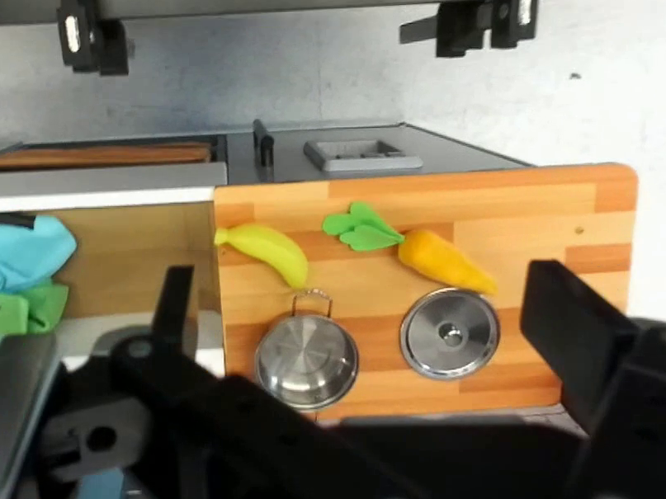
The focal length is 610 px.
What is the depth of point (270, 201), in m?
0.560
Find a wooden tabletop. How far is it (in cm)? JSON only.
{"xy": [524, 204], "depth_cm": 56.7}
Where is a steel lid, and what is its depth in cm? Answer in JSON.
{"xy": [449, 350], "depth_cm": 59.8}
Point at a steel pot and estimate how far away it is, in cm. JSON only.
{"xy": [308, 362], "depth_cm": 59.4}
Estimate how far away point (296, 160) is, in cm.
71.2
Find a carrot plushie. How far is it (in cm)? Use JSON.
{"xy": [441, 257], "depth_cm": 54.9}
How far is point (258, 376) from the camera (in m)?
0.586
